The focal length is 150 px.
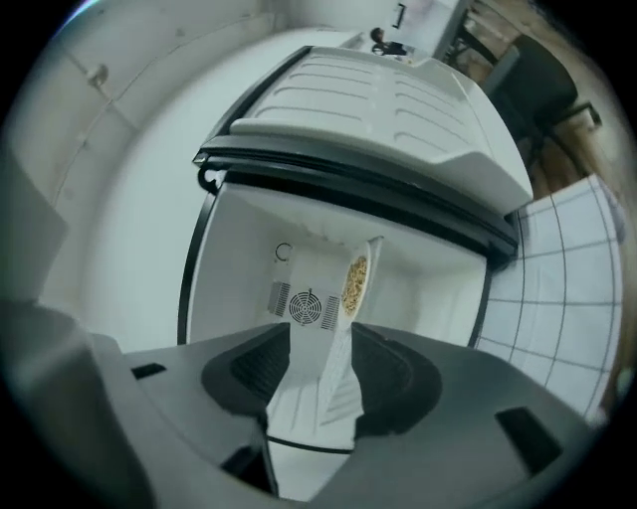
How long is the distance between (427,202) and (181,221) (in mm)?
682

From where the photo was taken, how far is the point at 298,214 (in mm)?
212

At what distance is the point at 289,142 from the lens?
0.123 m

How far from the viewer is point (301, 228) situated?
28.0 centimetres

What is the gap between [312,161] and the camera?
0.126 meters

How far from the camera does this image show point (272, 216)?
0.807 ft

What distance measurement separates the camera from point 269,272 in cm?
37.2

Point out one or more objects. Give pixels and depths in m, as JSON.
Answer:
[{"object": "plate", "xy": [360, 278], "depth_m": 0.210}]

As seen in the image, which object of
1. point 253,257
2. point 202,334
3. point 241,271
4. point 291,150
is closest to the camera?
point 291,150

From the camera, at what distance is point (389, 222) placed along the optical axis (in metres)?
0.172

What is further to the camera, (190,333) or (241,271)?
(241,271)

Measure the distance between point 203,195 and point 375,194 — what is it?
58.2 centimetres

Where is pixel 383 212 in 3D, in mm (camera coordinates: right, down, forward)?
(78, -49, 169)

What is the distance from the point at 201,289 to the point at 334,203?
219mm

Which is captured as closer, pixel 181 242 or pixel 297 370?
pixel 297 370

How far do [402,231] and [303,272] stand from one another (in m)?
0.258

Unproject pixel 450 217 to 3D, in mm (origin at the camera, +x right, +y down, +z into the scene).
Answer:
(135, -37, 124)

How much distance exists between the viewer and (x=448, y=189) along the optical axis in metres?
0.116
